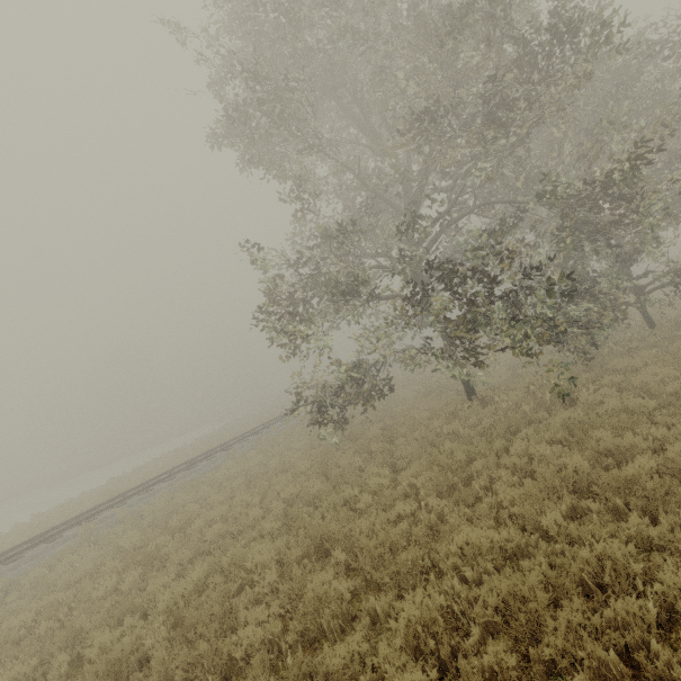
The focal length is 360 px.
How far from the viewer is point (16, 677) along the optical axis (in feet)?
20.2

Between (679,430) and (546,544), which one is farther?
(679,430)

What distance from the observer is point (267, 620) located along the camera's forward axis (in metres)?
5.82

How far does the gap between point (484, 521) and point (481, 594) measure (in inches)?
61.2

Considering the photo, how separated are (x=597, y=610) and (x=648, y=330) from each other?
14.3 meters

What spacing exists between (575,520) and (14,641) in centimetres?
1183

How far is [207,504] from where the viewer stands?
41.0 ft

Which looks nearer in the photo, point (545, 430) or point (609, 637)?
point (609, 637)

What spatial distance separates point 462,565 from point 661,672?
2482 millimetres

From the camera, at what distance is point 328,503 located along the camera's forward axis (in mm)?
8920

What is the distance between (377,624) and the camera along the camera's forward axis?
5.04m

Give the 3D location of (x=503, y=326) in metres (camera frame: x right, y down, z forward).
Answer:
(3.29, -0.27, 7.24)

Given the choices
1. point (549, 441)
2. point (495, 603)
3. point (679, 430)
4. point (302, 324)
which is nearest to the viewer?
point (495, 603)

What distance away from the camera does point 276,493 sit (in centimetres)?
1078

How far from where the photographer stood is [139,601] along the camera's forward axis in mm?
7606

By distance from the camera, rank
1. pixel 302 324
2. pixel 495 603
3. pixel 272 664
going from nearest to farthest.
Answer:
pixel 495 603, pixel 272 664, pixel 302 324

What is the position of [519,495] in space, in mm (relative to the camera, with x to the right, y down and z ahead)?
(3282, 2853, 6605)

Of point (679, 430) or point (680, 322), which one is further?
point (680, 322)

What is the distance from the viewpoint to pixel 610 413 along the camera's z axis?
865 centimetres

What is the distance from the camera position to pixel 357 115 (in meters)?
14.5

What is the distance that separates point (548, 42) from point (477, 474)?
31.7 ft
